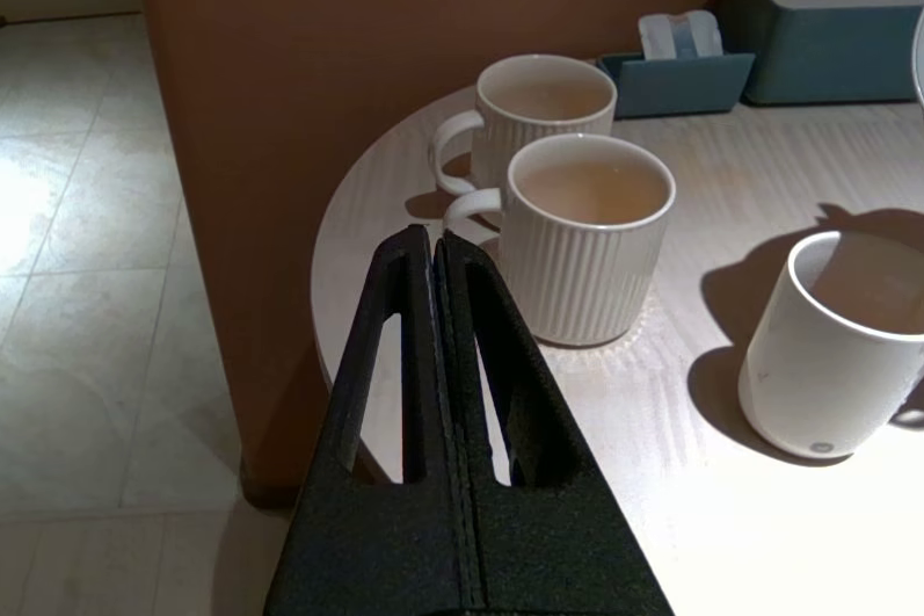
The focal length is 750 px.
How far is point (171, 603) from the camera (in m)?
1.053
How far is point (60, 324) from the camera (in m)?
1.432
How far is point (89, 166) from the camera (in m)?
1.813
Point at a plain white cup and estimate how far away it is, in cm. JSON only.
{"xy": [843, 346], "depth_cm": 33.2}
